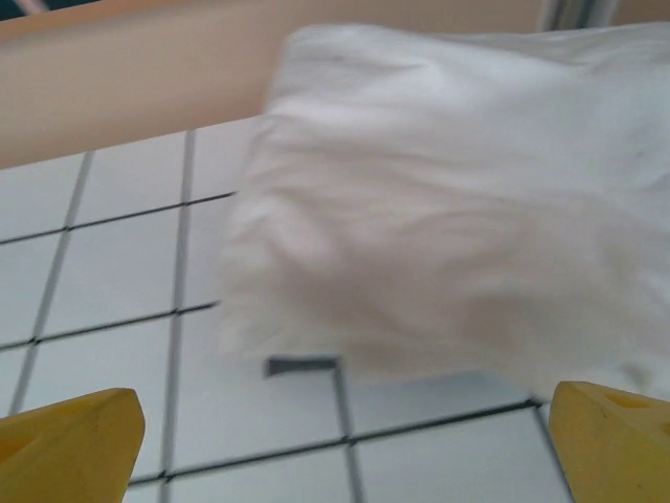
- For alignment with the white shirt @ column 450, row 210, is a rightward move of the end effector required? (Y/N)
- Y.
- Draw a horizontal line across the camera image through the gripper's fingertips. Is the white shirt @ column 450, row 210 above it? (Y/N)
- Y.
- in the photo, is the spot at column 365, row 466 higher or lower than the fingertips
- Lower.
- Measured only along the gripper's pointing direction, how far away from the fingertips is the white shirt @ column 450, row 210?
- Roughly 4.6 in.
